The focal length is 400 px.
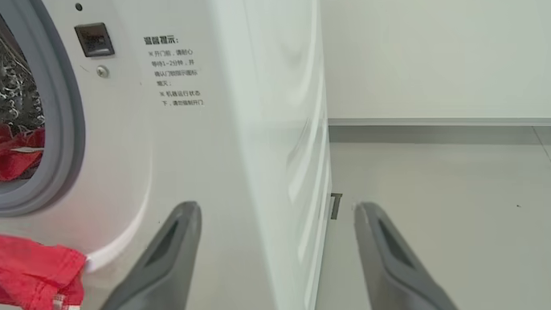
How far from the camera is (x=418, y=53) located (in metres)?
0.871

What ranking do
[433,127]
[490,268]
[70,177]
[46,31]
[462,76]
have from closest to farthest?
1. [46,31]
2. [70,177]
3. [490,268]
4. [462,76]
5. [433,127]

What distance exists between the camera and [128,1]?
0.786ft

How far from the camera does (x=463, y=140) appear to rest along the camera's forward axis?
100.0 cm

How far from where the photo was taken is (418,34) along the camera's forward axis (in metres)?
0.851

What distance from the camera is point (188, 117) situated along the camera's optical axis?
0.274 meters

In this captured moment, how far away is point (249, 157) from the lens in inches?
11.42

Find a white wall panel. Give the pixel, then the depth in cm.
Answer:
(471, 2), 80.5 cm

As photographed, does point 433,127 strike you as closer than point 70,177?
No

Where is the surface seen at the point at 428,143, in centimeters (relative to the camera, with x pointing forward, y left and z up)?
(101.5, -38.0, 3.0)

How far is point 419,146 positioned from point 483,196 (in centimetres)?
23.1

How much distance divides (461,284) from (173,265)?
2.200 feet

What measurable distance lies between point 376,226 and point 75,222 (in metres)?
0.371

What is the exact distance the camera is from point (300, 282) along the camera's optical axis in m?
0.474

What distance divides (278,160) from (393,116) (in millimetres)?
652

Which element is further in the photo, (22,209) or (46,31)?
(22,209)

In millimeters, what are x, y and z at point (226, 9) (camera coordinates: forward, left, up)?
(249, 31, 88)

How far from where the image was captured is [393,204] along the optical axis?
828mm
